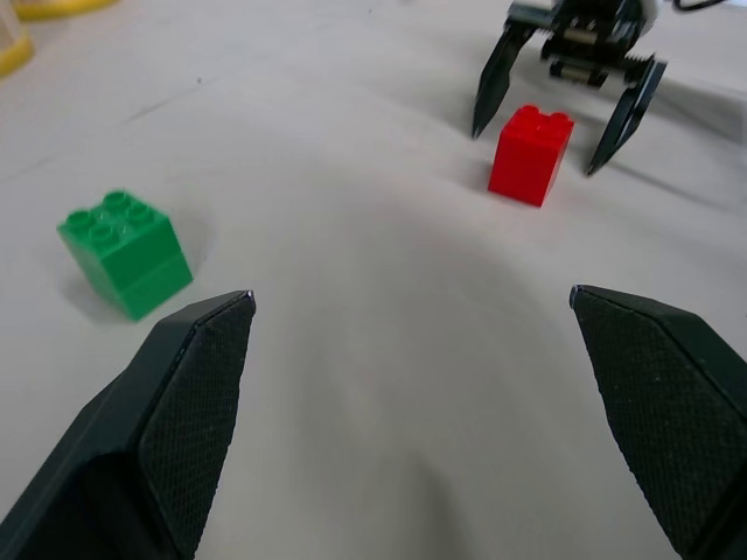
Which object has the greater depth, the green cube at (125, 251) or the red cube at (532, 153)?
The red cube.
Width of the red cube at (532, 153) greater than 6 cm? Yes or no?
No.
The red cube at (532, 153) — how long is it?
About 4.6 cm.
